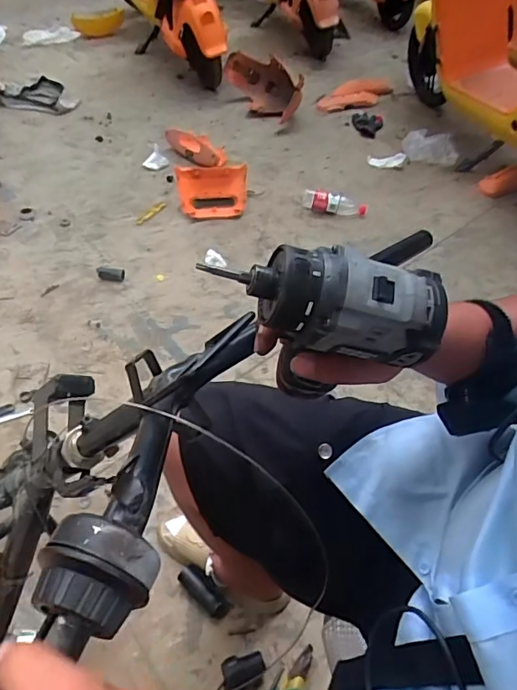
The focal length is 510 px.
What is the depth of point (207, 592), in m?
0.910
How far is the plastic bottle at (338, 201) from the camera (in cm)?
177.1
